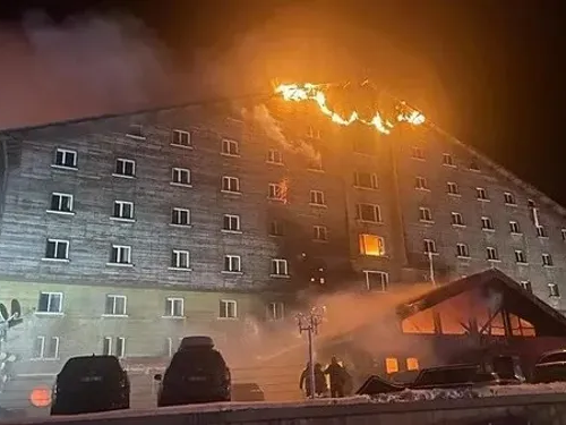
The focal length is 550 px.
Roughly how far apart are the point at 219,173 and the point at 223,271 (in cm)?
630

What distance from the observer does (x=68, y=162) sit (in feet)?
100

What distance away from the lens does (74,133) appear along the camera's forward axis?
3117cm

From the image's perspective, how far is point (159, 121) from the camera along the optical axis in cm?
3398

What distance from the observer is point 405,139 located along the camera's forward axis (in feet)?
140

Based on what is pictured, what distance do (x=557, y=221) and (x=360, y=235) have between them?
20.6 m

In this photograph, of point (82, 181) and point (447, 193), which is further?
point (447, 193)

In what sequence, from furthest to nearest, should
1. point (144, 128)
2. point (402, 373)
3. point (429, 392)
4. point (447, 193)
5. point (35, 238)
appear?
1. point (447, 193)
2. point (144, 128)
3. point (35, 238)
4. point (402, 373)
5. point (429, 392)

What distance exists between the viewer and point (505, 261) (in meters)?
42.5

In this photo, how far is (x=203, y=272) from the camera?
105 feet

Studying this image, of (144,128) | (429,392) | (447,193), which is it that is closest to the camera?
(429,392)

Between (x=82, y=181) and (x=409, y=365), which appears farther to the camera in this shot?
(x=82, y=181)

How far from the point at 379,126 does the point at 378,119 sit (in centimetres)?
63

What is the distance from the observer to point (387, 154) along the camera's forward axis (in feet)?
136

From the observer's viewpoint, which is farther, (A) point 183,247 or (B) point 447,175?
(B) point 447,175

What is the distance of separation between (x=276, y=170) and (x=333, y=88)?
9.17m

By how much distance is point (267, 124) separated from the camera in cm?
3749

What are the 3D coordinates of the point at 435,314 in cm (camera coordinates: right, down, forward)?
(761, 509, 2702)

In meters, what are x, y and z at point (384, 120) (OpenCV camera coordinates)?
(7.97, -7.21, 42.71)

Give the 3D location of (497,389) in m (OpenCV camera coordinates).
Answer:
(4.74, 3.90, 11.86)

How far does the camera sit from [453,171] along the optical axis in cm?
4386

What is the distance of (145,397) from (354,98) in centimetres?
2602

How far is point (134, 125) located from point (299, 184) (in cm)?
1122
